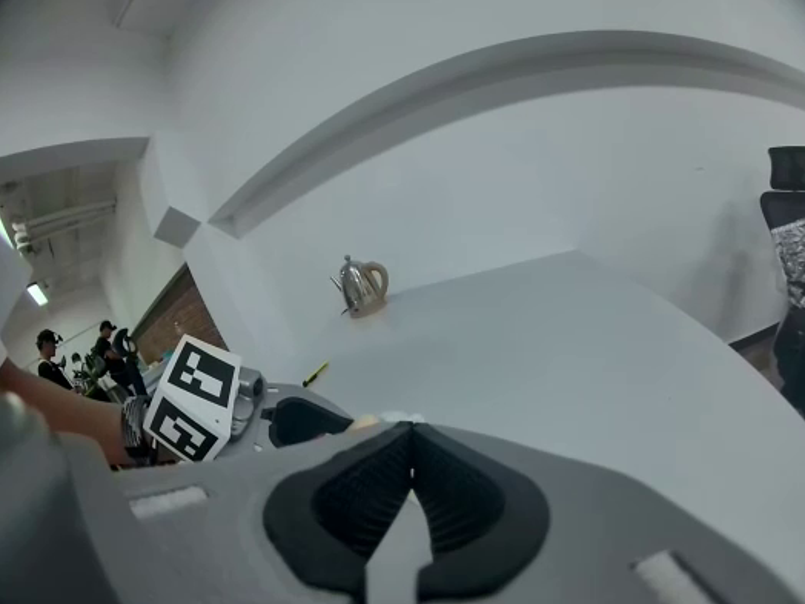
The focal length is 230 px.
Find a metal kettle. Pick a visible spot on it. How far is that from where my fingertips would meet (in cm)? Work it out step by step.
Where the fingertips would meet: pixel (397, 421), depth ≈ 10.7 cm
Metal kettle: pixel (363, 292), depth ≈ 86.7 cm
Ahead = object depth − fingertip depth = 86.7 − 10.7 = 76.0 cm
Right of the fingertips ≈ -17.8 cm
Down from the fingertips ≈ -12.4 cm
Total distance = √(ahead² + right² + down²) = √(76.0² + (-17.8)² + (-12.4)²) = 79.0 cm
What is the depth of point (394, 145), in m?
0.754
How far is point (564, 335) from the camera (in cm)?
35.7
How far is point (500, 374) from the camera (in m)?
0.338
